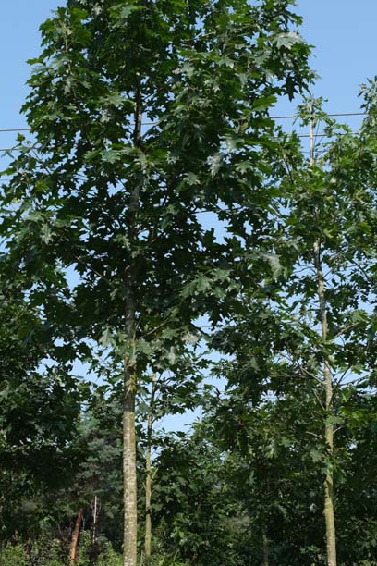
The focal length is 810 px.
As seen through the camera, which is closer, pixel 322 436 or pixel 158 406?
pixel 322 436

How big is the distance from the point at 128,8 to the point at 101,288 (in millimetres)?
2716

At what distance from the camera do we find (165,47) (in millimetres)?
8448

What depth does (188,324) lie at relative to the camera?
26.6ft

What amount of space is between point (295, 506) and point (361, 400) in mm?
6096

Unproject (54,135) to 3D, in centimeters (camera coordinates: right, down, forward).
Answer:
(-132, -145, 805)

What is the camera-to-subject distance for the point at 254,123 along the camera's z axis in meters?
7.91

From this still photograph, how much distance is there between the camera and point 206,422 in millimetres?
12101

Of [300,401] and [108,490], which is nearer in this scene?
[300,401]

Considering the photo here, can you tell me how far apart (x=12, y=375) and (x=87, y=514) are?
39.9m

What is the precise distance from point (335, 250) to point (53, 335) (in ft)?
14.7

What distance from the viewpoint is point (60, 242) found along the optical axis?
806cm

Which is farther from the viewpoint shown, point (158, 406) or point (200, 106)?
point (158, 406)

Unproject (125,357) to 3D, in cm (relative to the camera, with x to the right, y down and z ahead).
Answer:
(-61, 72, 778)

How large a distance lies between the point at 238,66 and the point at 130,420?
3618 mm

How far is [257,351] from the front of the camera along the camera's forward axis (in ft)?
32.2

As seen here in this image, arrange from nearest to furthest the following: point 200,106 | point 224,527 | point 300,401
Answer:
point 200,106 < point 300,401 < point 224,527

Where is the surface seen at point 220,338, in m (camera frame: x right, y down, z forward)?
(0.36, 0.63, 9.28)

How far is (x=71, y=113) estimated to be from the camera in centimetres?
815

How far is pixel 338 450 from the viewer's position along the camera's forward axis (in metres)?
10.6

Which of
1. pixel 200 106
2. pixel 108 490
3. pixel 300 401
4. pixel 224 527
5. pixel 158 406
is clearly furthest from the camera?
pixel 108 490

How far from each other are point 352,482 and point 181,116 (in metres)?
5.87

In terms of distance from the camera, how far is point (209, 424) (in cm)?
1372
